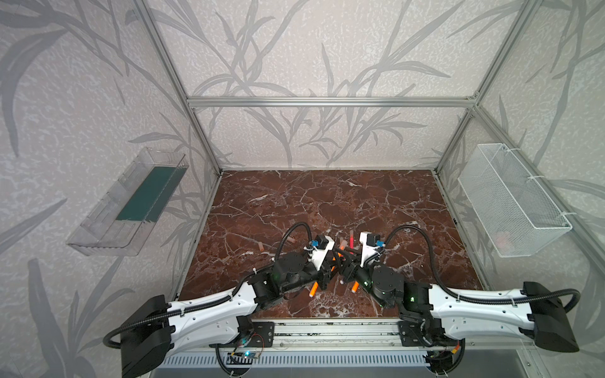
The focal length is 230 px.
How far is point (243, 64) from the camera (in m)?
0.874
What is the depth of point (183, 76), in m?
0.896
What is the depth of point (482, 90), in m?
0.918
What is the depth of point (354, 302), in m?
0.819
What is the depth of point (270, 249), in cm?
94.9
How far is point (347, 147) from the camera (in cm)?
118.1
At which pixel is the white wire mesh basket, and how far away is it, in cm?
(512, 222), 78.5 cm
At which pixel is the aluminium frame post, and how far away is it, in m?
(163, 49), 0.800 m
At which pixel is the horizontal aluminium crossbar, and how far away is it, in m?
(190, 101), 0.954 m
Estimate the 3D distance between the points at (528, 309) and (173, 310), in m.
0.678
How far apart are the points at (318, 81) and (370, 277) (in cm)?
74.7
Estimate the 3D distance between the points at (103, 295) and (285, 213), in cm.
63.7
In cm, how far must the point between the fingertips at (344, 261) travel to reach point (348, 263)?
8.5
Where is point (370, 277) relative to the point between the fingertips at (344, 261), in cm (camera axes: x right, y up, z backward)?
5.4, -0.7, 10.8
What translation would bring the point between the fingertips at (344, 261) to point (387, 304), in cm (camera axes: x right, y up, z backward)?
8.8, -5.9, 14.8
